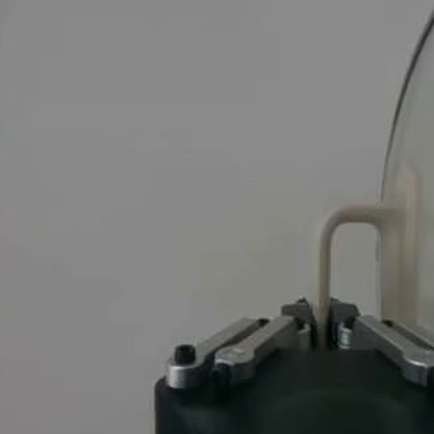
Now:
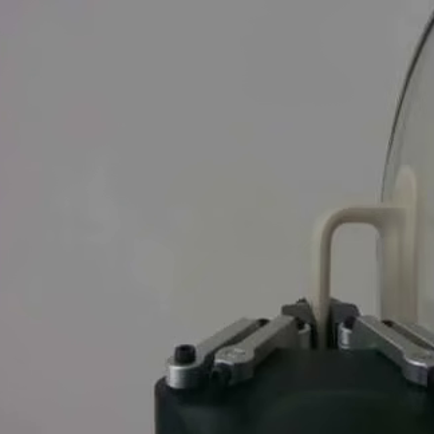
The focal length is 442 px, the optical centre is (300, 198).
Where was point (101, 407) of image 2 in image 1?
[44, 154]
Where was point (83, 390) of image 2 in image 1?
[27, 139]
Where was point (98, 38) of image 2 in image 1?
out of view
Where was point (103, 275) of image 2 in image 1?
[34, 24]
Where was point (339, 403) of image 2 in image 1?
on the gripper
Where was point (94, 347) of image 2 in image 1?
[32, 96]
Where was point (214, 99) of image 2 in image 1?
out of view
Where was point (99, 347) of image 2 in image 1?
[37, 96]
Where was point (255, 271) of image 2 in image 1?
[178, 10]
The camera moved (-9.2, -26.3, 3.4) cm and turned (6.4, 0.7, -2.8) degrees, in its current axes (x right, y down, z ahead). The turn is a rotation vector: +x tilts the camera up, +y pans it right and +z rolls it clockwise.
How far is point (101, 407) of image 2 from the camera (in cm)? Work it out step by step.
In image 1: (44, 154)
Lens distortion: small
Without the rotation = (44, 154) rotated by (-6.4, -0.7, 2.8) degrees = (40, 191)
Parallax in y = 191 - 407 = -216 px
Pixels from centre = 191 - 198 = -7 px
Depth = (focal length · move down - pixels from centre · move ahead) / parallax = (442 · (-26.3) - (-7) · 3.4) / (-216) = (-11624.6 - (-23.8)) / (-216) = -11600.8 / (-216) = 53.7 cm
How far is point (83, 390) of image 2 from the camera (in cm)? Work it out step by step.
In image 1: (27, 139)
Lens distortion: small
Without the rotation = (27, 139) rotated by (-6.4, -0.7, 2.8) degrees = (24, 175)
Parallax in y = 175 - 390 = -215 px
Pixels from centre = 175 - 198 = -23 px
Depth = (focal length · move down - pixels from centre · move ahead) / parallax = (442 · (-26.3) - (-23) · 3.4) / (-215) = (-11624.6 - (-78.2)) / (-215) = -11546.4 / (-215) = 53.7 cm
